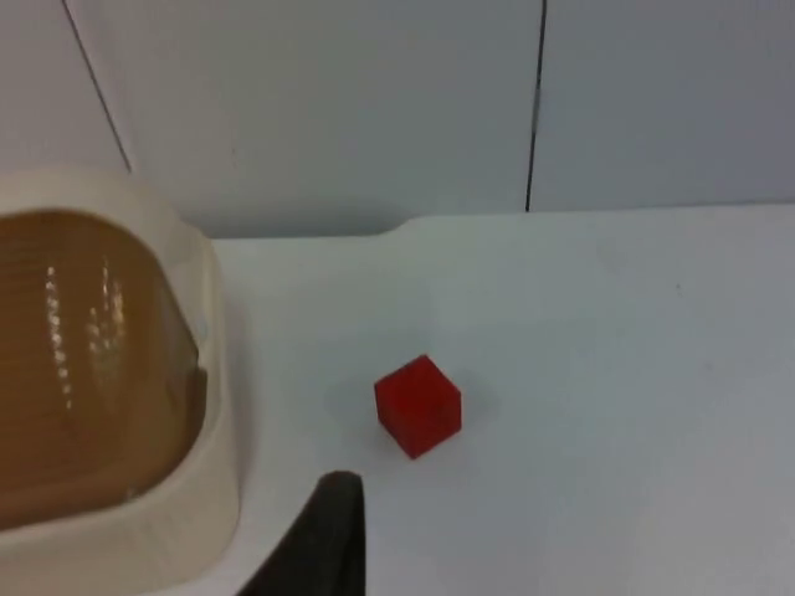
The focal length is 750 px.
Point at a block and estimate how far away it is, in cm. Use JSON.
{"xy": [417, 404], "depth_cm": 56.5}
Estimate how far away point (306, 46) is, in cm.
65.5
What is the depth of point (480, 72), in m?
0.67
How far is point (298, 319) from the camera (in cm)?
70.1
